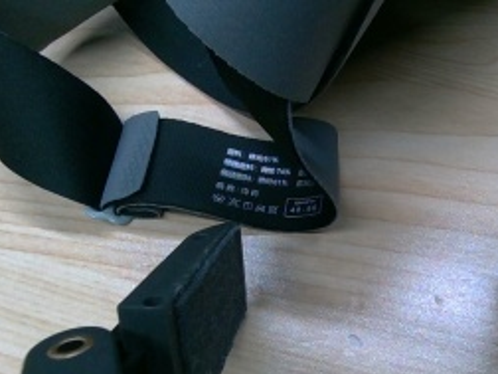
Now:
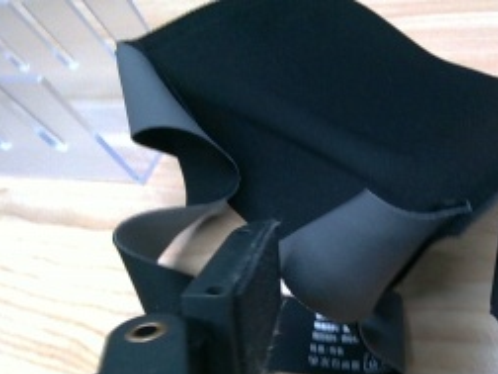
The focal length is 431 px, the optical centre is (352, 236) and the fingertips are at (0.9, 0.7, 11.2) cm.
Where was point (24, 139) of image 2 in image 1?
out of view
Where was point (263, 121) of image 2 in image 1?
out of view
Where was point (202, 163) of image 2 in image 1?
out of view
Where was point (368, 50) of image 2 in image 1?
out of view
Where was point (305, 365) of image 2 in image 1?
[207, 202]
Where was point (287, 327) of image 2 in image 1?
[189, 158]
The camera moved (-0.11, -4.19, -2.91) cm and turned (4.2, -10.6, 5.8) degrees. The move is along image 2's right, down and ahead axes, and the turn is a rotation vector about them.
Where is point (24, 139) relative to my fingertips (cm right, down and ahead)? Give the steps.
In image 1: out of view, so can't triangulate
Depth by eye: about 21.0 cm
Right of the camera: about -16.2 cm
Down from the camera: about -4.8 cm
From the fingertips = (right, down, depth) - fingertips = (-16.2, -4.8, 21.0) - (0.9, 0.7, 11.2) = (-17.1, -5.5, 9.8) cm
Would closing now pinch that exact spot? no
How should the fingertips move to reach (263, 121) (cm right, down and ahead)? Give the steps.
In image 1: out of view, so can't triangulate
Depth by eye: about 20.6 cm
Right of the camera = (x - centre x) * depth / focal length = (263 - 352) * 20.6 / 431 = -4.3 cm
Down from the camera = (y - centre y) * depth / focal length = (121 - 236) * 20.6 / 431 = -5.5 cm
From the fingertips = (right, down, depth) - fingertips = (-4.3, -5.5, 20.6) - (0.9, 0.7, 11.2) = (-5.2, -6.2, 9.4) cm
Would closing now pinch that exact spot? no
